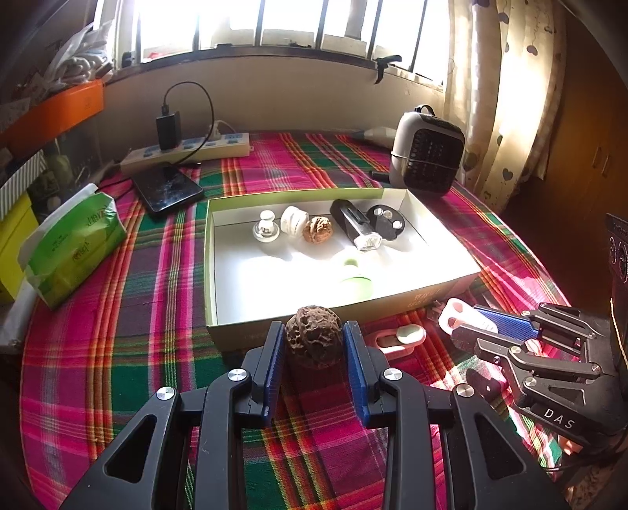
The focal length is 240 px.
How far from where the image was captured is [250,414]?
0.213 feet

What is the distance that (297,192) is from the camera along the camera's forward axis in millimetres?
248

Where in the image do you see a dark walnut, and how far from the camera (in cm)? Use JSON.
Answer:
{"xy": [313, 341], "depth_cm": 10.6}

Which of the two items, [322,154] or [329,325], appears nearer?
[329,325]

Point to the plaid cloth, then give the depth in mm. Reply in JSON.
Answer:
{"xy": [149, 314], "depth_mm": 166}

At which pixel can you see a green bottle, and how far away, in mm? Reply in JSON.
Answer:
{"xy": [355, 276], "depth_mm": 175}

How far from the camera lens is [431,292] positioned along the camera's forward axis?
184 millimetres

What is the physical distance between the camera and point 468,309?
0.15m

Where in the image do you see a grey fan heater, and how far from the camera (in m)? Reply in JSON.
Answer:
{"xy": [427, 151], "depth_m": 0.300}

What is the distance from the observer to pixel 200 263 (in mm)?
210

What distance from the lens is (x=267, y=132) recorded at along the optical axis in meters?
0.50

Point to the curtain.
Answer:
(506, 98)

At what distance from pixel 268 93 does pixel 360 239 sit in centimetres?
45.2

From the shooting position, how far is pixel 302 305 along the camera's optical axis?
0.634ft

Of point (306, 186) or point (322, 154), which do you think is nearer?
point (306, 186)

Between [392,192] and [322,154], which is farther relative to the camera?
[322,154]

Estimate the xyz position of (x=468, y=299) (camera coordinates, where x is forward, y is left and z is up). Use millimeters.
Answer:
(219, -165, -35)

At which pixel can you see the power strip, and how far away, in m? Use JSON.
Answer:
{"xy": [184, 151], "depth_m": 0.344}

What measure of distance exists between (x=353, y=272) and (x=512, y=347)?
0.13 m

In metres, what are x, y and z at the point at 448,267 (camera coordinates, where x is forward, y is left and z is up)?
(0.240, -0.150, -0.001)

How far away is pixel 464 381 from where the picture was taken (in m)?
0.16

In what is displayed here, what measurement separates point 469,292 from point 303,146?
40.8 centimetres

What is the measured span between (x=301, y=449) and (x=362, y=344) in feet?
0.29
